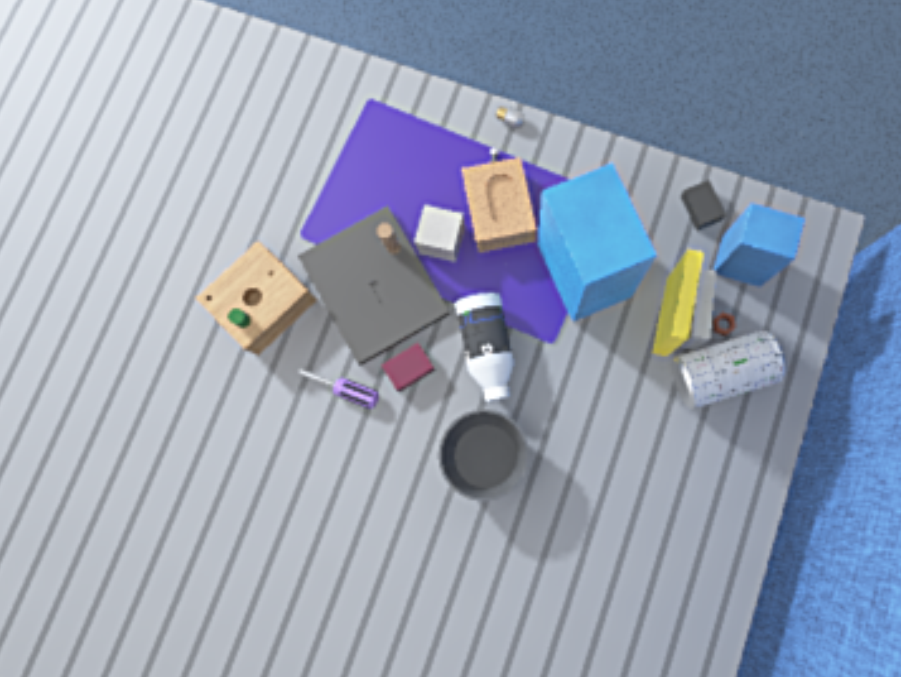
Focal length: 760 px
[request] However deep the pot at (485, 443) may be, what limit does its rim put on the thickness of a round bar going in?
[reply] around 99 millimeters
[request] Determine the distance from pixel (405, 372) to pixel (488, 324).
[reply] around 122 millimeters
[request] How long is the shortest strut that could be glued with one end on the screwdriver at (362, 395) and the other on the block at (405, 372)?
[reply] around 21 millimeters
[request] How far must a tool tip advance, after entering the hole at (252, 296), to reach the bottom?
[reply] around 21 millimeters
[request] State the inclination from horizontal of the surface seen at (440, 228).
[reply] around 0 degrees
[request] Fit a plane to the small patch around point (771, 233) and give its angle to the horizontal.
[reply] around 0 degrees
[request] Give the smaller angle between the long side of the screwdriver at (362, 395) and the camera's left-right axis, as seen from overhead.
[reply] around 22 degrees
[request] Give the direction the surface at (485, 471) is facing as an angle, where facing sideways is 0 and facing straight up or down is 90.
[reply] around 88 degrees
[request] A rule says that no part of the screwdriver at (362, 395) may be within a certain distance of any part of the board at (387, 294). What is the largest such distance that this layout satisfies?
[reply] around 21 millimeters
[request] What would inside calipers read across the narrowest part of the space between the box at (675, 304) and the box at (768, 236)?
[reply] around 43 millimeters
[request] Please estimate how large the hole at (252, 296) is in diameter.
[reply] around 24 millimeters
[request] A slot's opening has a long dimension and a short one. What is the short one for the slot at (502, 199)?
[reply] around 38 millimeters
